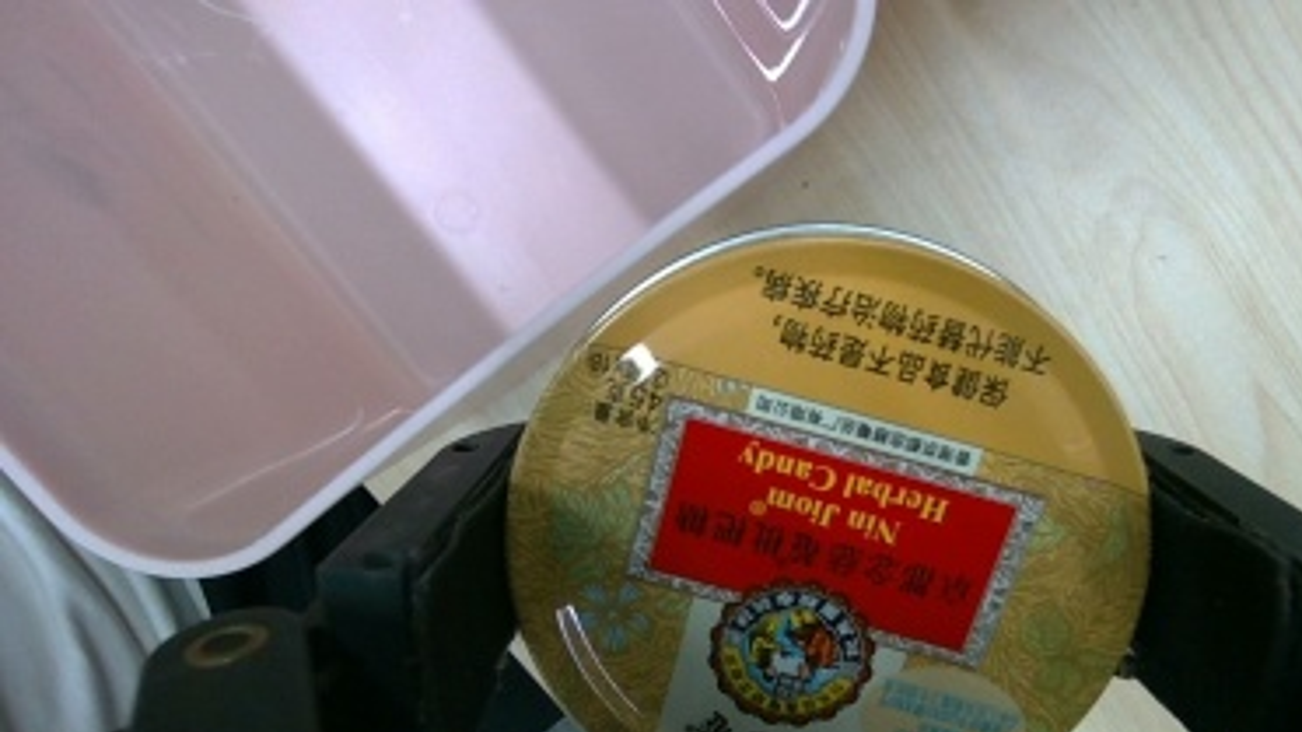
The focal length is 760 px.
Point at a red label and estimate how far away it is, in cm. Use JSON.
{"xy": [782, 513], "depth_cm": 7.0}
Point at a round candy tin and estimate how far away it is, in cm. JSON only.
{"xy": [831, 492], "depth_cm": 6.9}
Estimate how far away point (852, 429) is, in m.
0.068
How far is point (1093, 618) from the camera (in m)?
0.072
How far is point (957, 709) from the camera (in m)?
0.074
